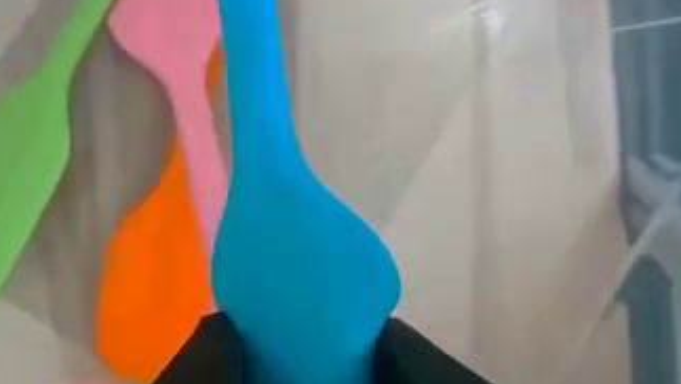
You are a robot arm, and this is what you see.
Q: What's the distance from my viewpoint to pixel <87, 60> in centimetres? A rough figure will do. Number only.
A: 22
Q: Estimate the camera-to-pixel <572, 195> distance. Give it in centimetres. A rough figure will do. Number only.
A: 29
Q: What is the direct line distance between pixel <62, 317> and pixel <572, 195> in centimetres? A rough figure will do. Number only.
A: 20
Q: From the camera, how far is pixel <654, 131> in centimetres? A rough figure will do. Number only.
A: 30
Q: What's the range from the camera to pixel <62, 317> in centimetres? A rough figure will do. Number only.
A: 22
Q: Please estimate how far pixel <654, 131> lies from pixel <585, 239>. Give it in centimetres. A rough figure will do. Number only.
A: 5
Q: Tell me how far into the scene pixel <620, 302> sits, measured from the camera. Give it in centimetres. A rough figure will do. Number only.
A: 29
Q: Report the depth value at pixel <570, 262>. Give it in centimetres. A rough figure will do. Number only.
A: 28
